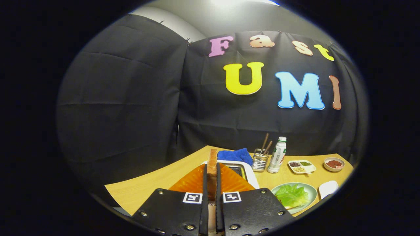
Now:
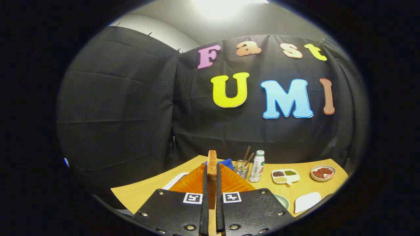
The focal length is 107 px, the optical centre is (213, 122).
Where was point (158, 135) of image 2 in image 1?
[162, 123]
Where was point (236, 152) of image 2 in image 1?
[250, 141]
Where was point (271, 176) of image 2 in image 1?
[288, 167]
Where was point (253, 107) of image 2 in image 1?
[267, 95]
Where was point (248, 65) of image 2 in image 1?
[262, 56]
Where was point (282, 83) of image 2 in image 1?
[295, 75]
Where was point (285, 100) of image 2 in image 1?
[299, 91]
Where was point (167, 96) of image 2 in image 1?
[174, 83]
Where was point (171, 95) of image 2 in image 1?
[178, 81]
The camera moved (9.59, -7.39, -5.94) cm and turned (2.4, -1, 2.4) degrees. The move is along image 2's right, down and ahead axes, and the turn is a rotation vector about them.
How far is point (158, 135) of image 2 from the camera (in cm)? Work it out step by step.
Same point in image 1: (162, 123)
Lens distortion: too large to triangulate
Depth by eye: about 92.0 cm
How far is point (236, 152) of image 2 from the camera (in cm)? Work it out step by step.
Same point in image 1: (250, 141)
Lens distortion: too large to triangulate
Depth by eye: about 74.9 cm
